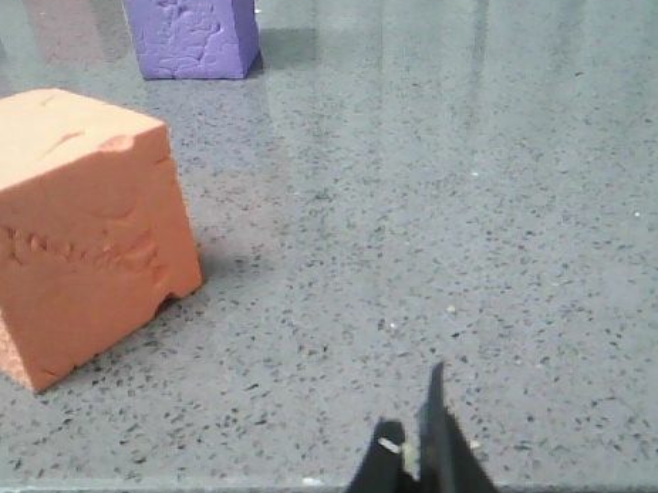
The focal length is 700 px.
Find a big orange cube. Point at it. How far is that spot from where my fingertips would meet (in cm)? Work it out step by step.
Where the fingertips would meet: at (422, 472), depth ≈ 11.7 cm
Big orange cube: at (70, 226), depth ≈ 18.9 cm
Forward = object depth - fingertip depth = 18.9 - 11.7 = 7.2 cm
Right of the fingertips ≈ -9.3 cm
Down from the fingertips ≈ -4.6 cm
Distance = √(forward² + right² + down²) = √(7.2² + (-9.3)² + (-4.6)²) = 12.6 cm
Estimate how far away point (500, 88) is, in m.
0.385
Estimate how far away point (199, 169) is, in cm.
31.1
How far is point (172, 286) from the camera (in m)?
0.227
